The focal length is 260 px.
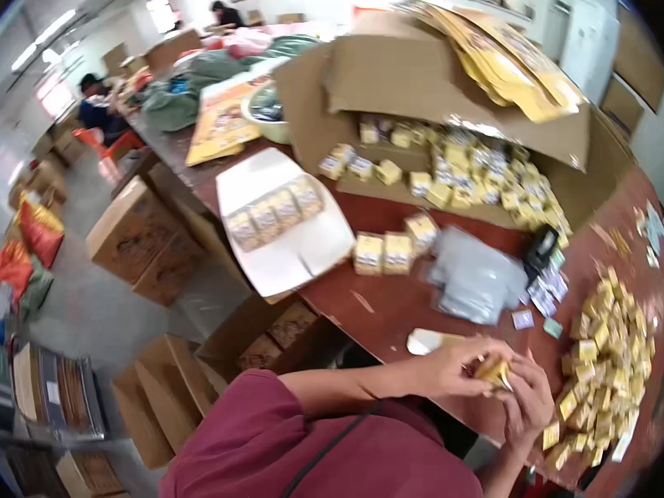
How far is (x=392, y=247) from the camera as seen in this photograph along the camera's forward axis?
1.453 feet

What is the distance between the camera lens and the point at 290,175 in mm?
553

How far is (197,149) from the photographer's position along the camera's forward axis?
727mm

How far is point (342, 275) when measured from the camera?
508 millimetres

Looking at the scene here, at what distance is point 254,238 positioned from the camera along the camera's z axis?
21.18 inches

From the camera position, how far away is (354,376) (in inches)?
12.40

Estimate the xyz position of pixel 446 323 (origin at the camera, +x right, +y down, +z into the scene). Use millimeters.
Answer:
(221, 142, 439)

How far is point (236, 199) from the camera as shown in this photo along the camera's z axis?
1.773 feet

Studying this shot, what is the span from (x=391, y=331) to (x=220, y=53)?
1255 millimetres

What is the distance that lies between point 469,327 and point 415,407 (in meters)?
0.18

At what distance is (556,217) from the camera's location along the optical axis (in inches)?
17.96

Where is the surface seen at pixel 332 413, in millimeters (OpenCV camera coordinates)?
(2, 217, 285)

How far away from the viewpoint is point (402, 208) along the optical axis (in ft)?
1.82

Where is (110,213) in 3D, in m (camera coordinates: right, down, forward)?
(-1.009, -0.168, 0.825)
